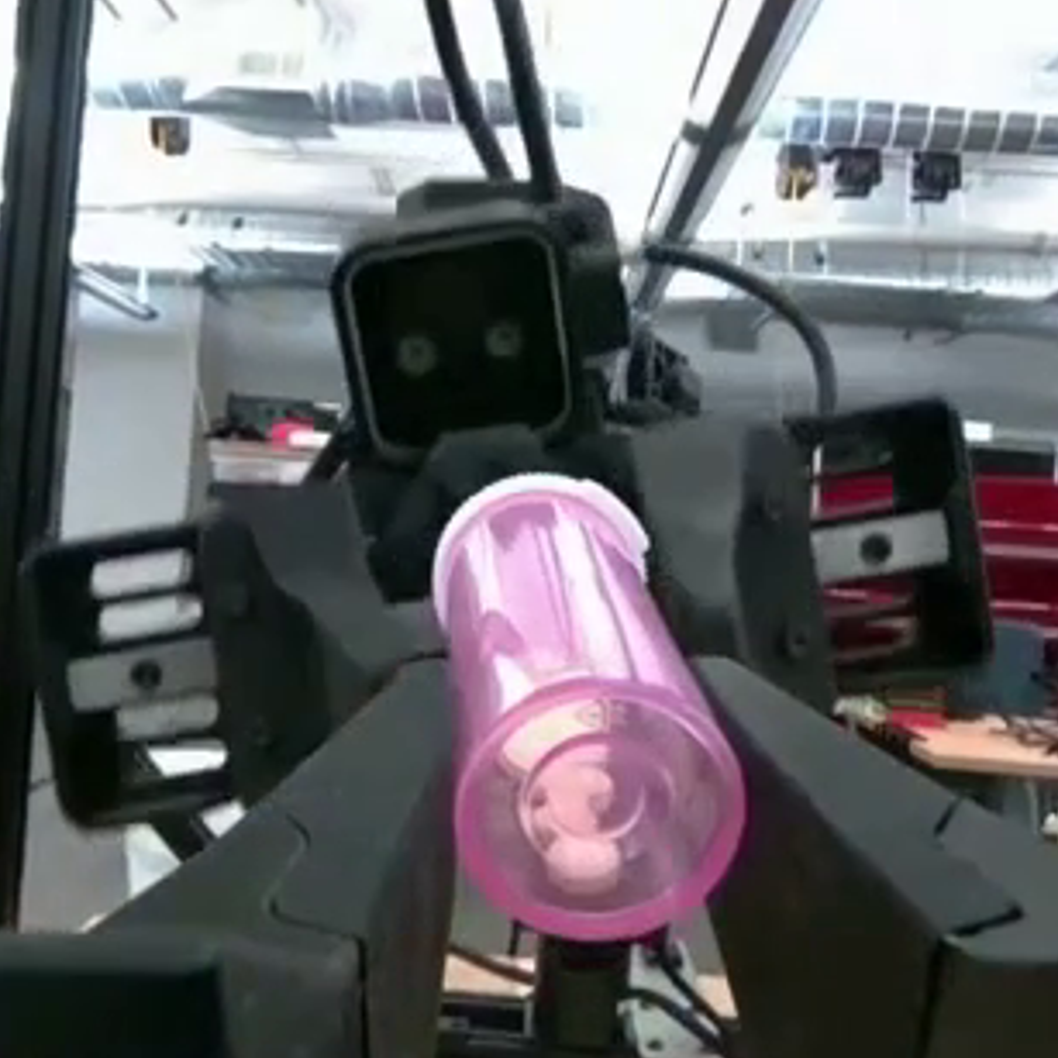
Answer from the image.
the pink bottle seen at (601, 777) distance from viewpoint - 3.4 inches
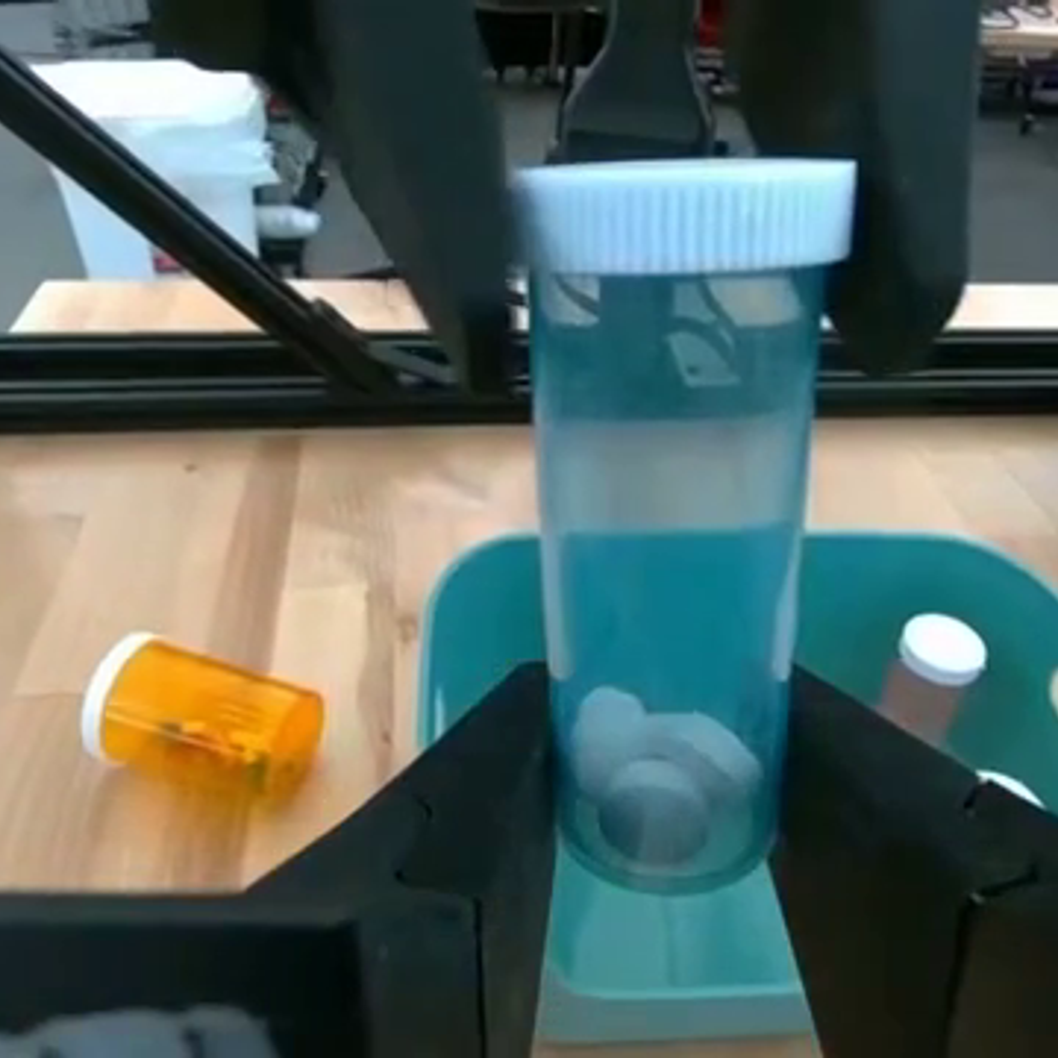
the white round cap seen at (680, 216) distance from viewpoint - 2.5 inches
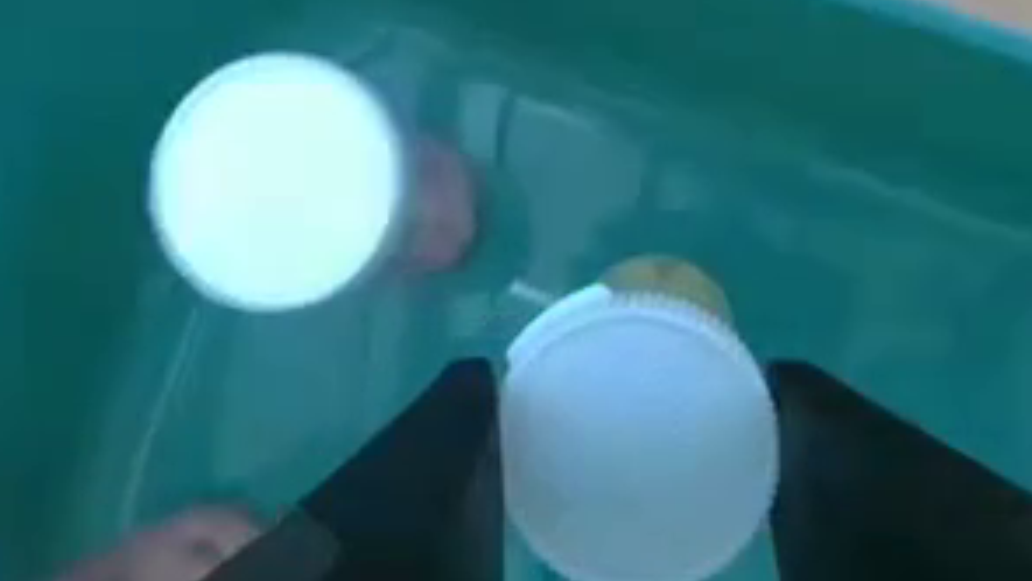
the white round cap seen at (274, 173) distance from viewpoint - 4.5 inches
